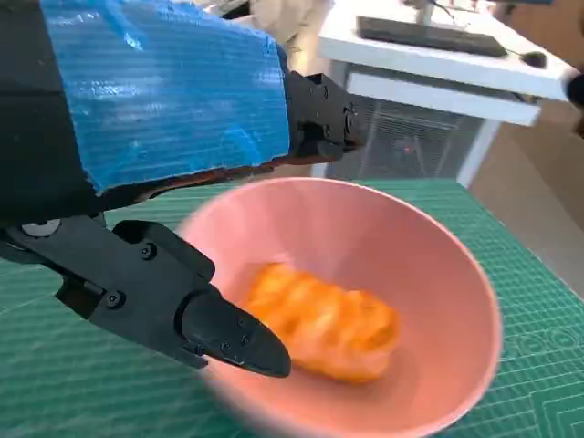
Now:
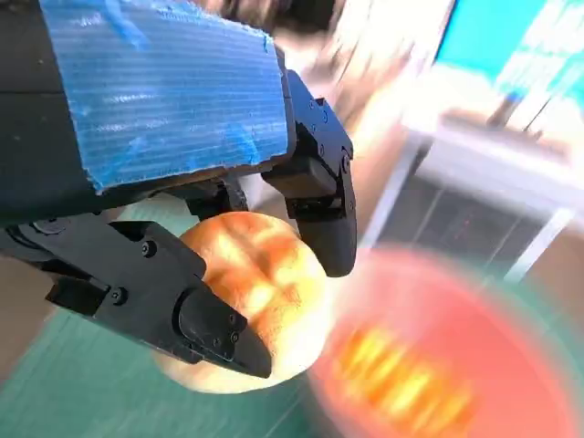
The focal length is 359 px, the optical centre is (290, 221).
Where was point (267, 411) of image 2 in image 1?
[193, 374]
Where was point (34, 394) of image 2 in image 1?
out of view
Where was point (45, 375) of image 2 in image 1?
out of view
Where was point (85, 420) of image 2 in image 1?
out of view
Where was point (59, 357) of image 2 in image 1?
out of view
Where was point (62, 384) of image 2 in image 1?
out of view
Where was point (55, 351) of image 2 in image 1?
out of view
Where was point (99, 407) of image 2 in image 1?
out of view
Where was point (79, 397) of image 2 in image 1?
out of view
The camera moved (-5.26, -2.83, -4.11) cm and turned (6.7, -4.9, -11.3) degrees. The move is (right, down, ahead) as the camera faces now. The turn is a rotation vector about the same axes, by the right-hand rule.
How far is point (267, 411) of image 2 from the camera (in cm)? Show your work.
Match in image 1: (193, 374)
Lens distortion: small
With the camera's turn undone = (193, 374) rotated by (-6.7, 4.9, 11.3) degrees = (188, 402)
Parallax in x = 188 - 267 = -79 px
Pixels from centre = 188 - 290 = -102 px
Depth = (focal length × move right - pixels from centre × move ahead) / parallax = (359 × (-5.26) - (-102) × (-4.11)) / (-79) = (-1888.34 - 419.22) / (-79) = -2307.56 / (-79) = 29.2 cm
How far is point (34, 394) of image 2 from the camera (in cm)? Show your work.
Match in image 1: out of view, so can't triangulate
Estimated depth ≈ 25.5 cm
